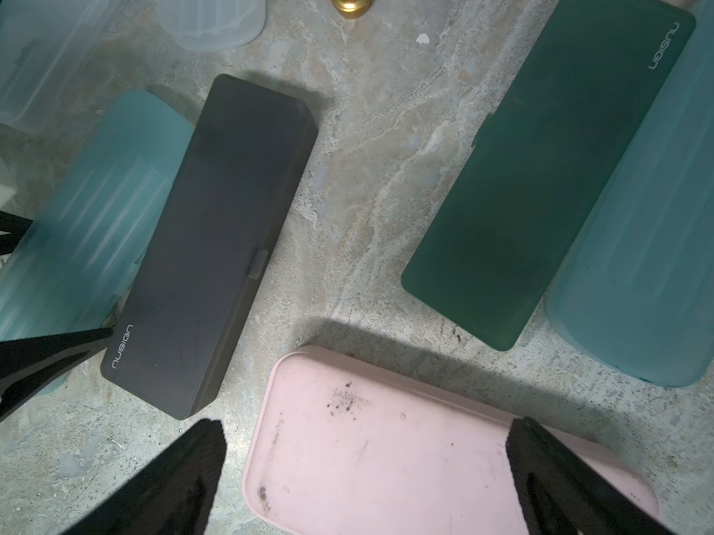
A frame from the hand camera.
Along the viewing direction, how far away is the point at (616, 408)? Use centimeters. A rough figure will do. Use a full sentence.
The point at (616, 408) appears at a camera distance of 17 cm.
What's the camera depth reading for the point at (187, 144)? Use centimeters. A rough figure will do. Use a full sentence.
The picture puts the point at (187, 144) at a depth of 21 cm.
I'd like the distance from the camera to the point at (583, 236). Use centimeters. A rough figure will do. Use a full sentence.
Looking through the camera, the point at (583, 236) is about 17 cm away.
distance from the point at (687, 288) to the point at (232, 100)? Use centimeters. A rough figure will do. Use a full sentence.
Measured in 3D, the distance from the point at (687, 288) to the point at (232, 100) is 28 cm.
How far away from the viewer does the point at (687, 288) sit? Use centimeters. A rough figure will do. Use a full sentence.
The picture puts the point at (687, 288) at a depth of 16 cm.
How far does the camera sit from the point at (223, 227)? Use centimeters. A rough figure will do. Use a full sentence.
The point at (223, 227) has a depth from the camera of 19 cm.
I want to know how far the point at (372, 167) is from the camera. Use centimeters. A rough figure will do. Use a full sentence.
Measured from the camera, the point at (372, 167) is 20 cm away.
